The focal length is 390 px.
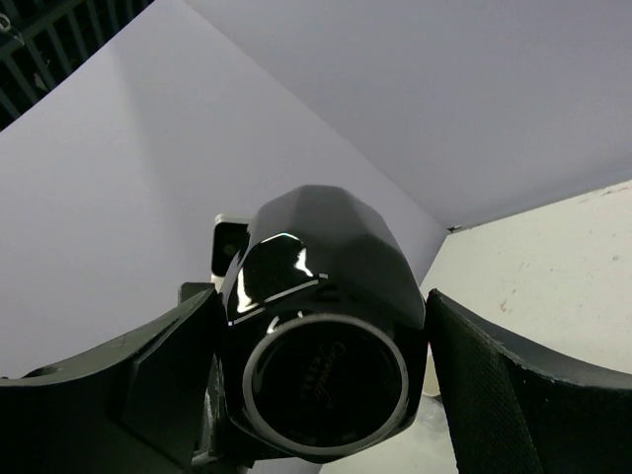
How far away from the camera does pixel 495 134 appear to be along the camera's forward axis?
722mm

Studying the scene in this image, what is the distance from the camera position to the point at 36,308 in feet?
2.302

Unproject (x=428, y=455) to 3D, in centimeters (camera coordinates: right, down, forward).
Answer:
(15.7, 32.0, 58.0)

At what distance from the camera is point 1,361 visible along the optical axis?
0.671 metres

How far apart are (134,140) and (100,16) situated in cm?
204.5

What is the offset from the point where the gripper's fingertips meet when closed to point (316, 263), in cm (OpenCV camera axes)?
(-0.1, -1.2, -4.0)

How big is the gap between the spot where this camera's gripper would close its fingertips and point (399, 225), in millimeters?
893

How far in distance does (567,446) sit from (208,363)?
0.343 feet

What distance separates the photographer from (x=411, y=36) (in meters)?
0.659

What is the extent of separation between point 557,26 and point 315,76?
1.626ft

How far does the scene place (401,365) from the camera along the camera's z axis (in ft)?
0.336

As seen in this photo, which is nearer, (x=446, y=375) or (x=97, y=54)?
(x=446, y=375)

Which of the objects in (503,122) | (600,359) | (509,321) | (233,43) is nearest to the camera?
(600,359)

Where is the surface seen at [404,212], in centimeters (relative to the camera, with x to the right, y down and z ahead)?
(21.3, -8.0, 103.0)

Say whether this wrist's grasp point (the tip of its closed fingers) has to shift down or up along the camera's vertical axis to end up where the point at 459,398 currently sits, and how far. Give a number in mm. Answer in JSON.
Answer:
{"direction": "down", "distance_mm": 29}

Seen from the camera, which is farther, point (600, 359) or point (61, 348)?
point (61, 348)

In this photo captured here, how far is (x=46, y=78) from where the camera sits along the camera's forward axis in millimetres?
2241

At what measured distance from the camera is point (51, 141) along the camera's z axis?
2.481ft

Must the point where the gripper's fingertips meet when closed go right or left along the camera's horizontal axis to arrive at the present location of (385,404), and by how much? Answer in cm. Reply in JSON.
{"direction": "right", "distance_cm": 1.8}

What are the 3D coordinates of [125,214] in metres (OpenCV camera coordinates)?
(-0.402, -0.058, 0.784)

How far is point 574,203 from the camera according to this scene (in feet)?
2.218

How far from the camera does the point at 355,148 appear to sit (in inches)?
39.48

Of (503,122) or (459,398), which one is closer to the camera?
(459,398)

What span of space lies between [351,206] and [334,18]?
701mm

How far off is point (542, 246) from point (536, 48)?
320 millimetres

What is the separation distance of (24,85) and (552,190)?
2.611m

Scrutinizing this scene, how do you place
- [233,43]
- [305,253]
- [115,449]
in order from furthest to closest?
[233,43] > [305,253] > [115,449]
